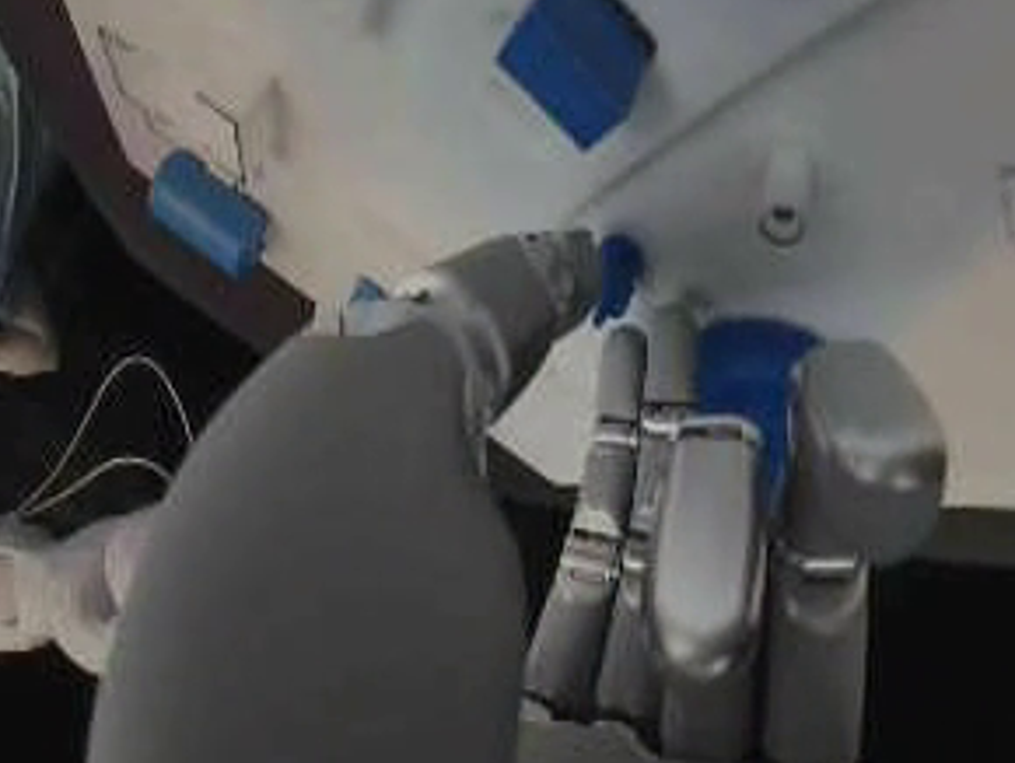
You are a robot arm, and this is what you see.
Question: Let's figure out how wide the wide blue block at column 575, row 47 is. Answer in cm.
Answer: 2.0 centimetres

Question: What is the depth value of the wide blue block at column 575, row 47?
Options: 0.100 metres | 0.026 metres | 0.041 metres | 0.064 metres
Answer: 0.064 metres

